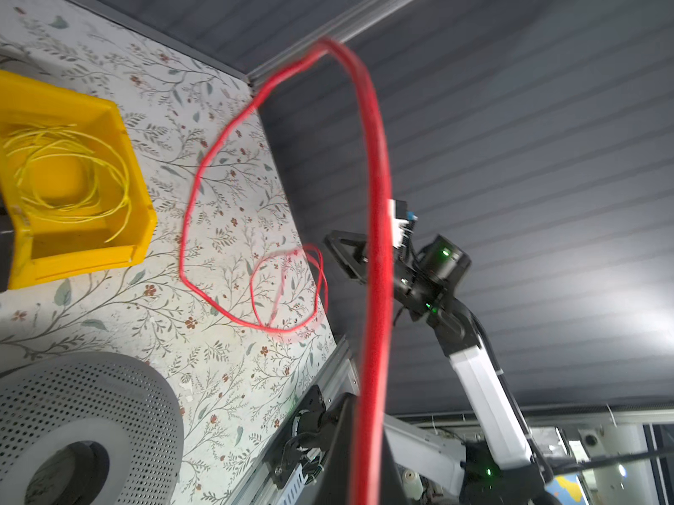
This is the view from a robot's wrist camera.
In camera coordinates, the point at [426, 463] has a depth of 47 centimeters.
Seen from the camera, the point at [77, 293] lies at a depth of 35 centimeters.
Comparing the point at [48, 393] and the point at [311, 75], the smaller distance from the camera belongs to the point at [48, 393].
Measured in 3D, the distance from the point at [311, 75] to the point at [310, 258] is 47 centimeters.
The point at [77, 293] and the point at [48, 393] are 12 centimeters apart.
